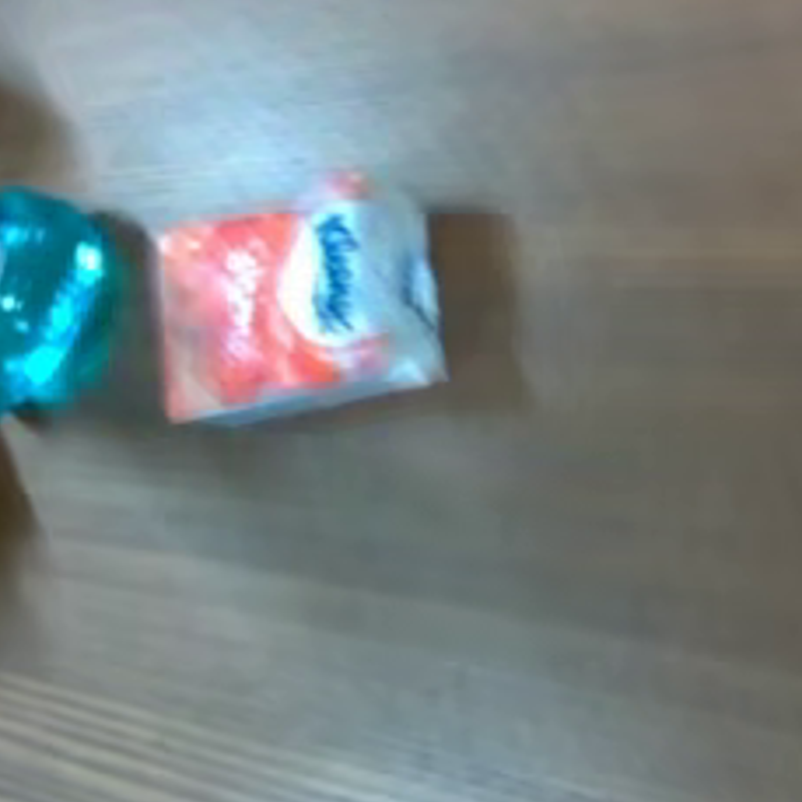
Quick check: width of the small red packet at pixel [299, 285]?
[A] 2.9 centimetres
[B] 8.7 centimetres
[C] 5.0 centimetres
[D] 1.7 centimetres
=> [C] 5.0 centimetres
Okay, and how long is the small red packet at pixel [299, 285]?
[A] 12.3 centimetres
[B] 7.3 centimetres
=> [B] 7.3 centimetres
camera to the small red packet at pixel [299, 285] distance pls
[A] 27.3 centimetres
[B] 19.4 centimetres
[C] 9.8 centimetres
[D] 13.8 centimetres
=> [A] 27.3 centimetres
